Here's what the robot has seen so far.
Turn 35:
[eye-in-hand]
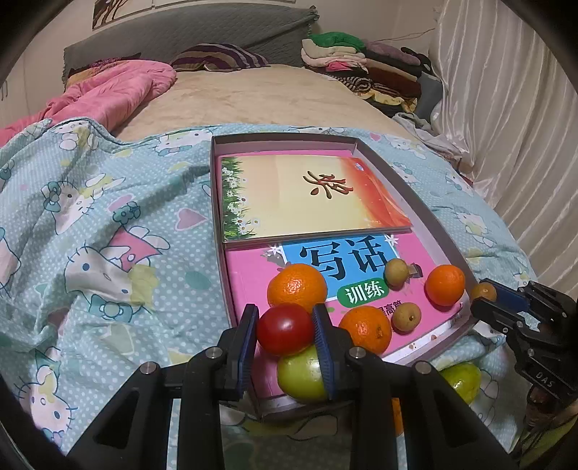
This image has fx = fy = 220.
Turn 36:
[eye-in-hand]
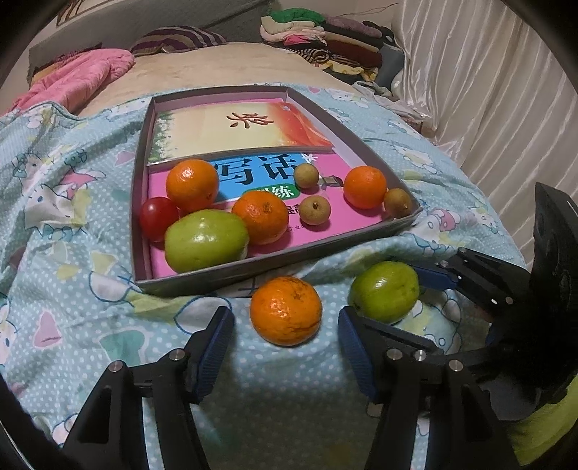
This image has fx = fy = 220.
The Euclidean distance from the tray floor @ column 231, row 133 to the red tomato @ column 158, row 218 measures 6 inches.
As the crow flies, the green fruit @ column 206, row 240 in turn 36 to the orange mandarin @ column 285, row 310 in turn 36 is 2 inches.
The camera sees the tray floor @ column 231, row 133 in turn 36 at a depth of 8 inches.
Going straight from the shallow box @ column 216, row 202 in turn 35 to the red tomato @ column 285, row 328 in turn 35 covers 5 inches.
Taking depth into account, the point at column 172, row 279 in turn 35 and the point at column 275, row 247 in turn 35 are 4 inches apart.
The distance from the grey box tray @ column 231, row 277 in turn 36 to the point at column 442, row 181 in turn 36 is 13 inches.
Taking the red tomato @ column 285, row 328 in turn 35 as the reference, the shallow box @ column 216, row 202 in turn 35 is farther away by 3 inches.
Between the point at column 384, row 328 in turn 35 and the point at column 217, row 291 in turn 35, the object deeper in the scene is the point at column 217, row 291 in turn 35.
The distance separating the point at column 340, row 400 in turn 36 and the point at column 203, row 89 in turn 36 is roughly 16 inches.
